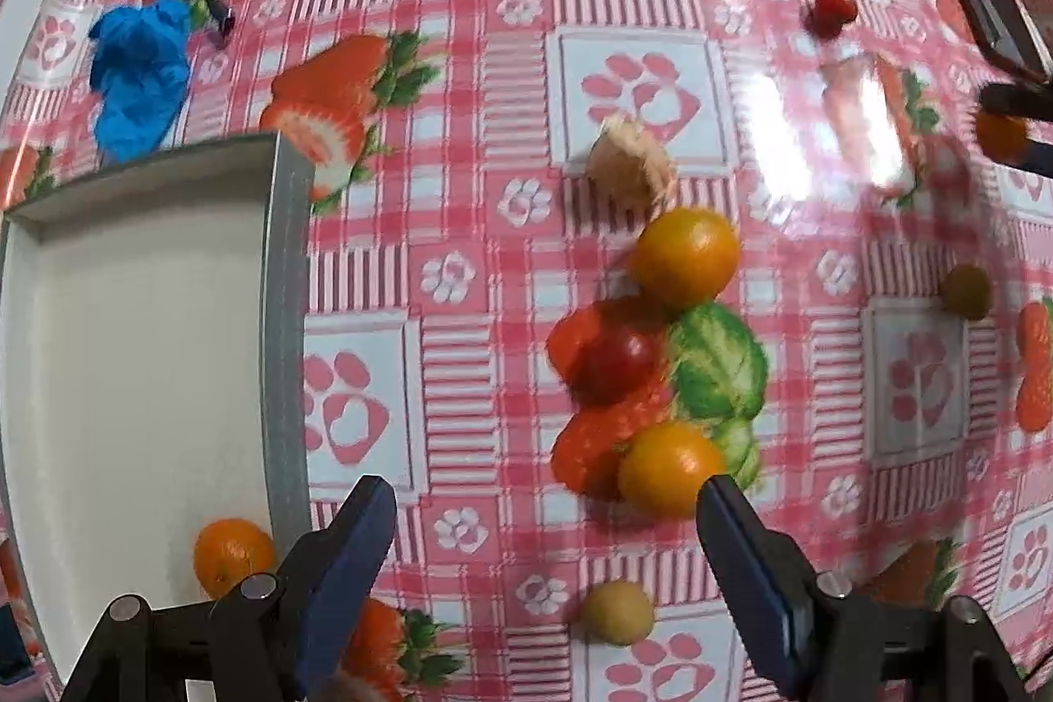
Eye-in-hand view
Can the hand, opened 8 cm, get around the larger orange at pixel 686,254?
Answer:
Yes
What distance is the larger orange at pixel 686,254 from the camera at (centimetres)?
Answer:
The camera is 15 cm from the larger orange at pixel 686,254.
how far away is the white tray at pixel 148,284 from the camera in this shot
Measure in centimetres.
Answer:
Somewhere near 18 cm.
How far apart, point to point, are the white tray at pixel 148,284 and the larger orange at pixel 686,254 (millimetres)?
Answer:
About 228 mm.
